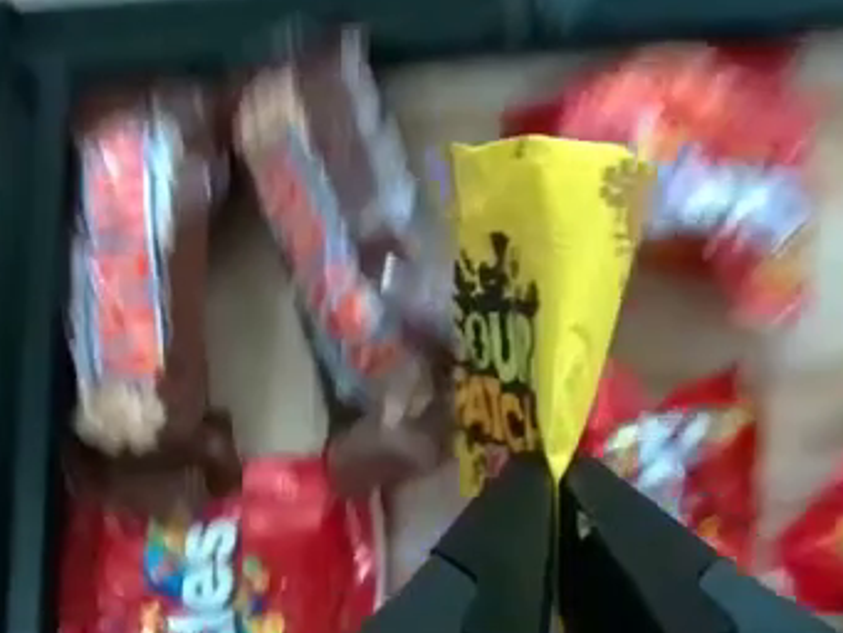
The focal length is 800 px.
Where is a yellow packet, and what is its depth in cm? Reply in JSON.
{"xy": [520, 369], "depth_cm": 10.8}
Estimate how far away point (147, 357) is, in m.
0.162
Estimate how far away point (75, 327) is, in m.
0.165
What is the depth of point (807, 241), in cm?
17.2
